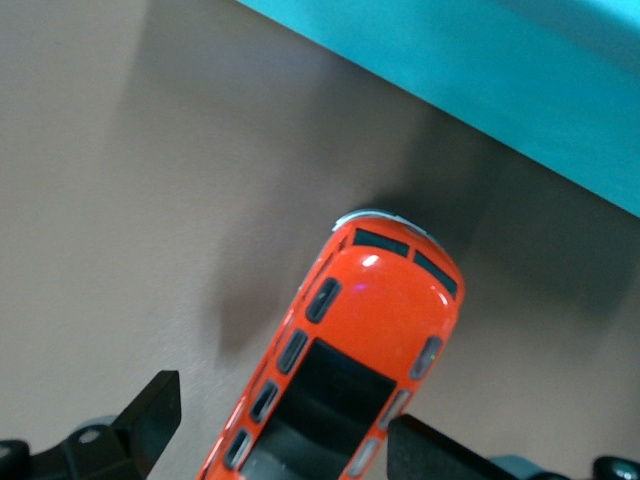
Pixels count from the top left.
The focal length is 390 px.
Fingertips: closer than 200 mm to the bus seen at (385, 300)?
Yep.
